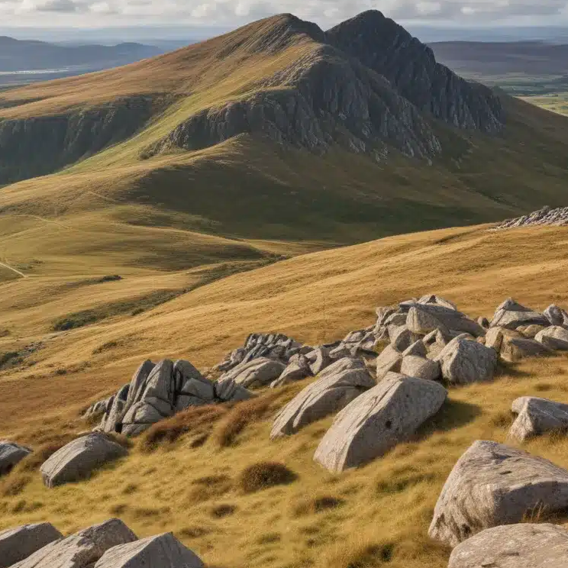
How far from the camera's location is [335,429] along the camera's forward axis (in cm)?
2377

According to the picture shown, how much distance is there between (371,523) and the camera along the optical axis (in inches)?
674

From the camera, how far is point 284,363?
4180 centimetres

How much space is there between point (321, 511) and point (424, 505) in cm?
355

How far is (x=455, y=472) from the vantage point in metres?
16.2

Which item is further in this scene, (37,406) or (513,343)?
(37,406)

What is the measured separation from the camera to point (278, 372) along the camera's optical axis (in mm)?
39695

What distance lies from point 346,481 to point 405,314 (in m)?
23.1

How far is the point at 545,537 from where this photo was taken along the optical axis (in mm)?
12433

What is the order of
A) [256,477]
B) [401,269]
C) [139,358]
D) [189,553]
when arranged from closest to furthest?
[189,553] → [256,477] → [139,358] → [401,269]

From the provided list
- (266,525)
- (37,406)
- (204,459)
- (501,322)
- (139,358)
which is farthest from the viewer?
(139,358)

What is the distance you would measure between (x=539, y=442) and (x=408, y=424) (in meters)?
4.62

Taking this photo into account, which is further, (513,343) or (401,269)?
(401,269)

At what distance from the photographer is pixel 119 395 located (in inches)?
1560

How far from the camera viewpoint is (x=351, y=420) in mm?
23355

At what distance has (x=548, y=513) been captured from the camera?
14.6 meters

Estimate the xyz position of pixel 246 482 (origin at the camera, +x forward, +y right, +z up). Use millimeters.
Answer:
(23134, -1373, -7350)

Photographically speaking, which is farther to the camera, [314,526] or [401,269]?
[401,269]

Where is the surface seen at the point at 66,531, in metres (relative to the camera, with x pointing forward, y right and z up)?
(23.11, -8.20, -9.37)

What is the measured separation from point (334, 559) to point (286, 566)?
1483mm

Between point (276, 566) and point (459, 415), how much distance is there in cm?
1002

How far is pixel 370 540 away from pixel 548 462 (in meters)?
5.07

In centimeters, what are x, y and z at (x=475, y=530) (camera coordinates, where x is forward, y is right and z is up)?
(1449, 433, -561)
